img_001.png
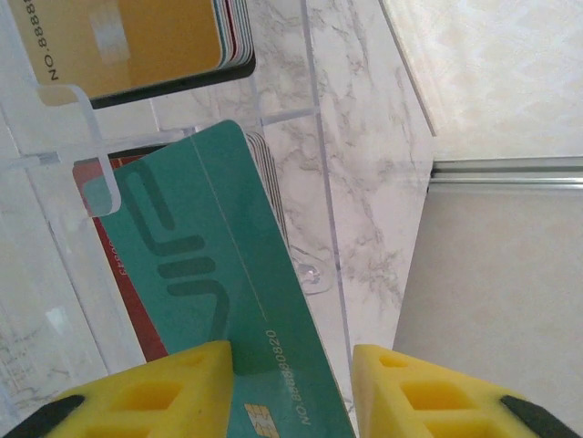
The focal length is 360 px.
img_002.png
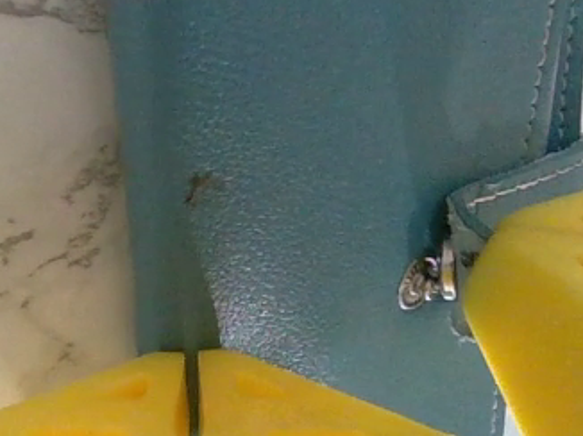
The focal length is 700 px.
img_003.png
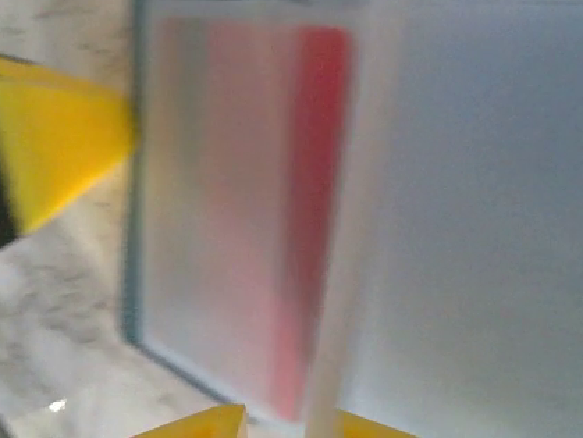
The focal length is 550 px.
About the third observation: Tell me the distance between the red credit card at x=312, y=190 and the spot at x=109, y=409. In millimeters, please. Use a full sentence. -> The distance of the red credit card at x=312, y=190 from the spot at x=109, y=409 is about 128 millimetres.
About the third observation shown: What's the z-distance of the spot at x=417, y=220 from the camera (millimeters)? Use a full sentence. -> The range from the camera to the spot at x=417, y=220 is 103 millimetres.
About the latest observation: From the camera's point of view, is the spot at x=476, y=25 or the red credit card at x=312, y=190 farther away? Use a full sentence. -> From the camera's viewpoint, the farther of the red credit card at x=312, y=190 and the spot at x=476, y=25 is the red credit card at x=312, y=190.
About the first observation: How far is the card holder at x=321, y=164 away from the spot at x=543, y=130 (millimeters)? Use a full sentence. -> The vector from the card holder at x=321, y=164 to the spot at x=543, y=130 has a length of 336 millimetres.
